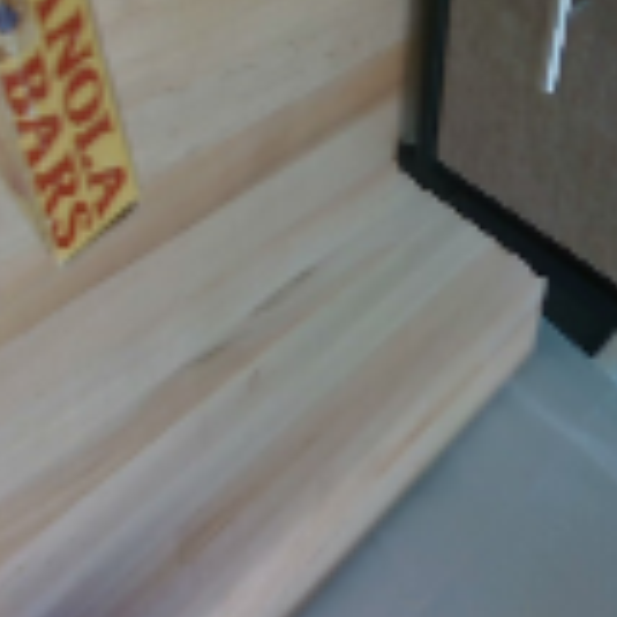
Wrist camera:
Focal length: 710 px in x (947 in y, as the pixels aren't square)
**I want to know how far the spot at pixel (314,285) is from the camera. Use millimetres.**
around 566 mm

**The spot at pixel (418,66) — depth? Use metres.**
around 0.564 m

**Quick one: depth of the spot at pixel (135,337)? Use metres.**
around 0.460 m

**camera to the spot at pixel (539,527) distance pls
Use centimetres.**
around 82.2 cm

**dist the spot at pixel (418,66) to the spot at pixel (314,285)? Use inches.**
around 6.1 in

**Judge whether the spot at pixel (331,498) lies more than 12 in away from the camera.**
yes

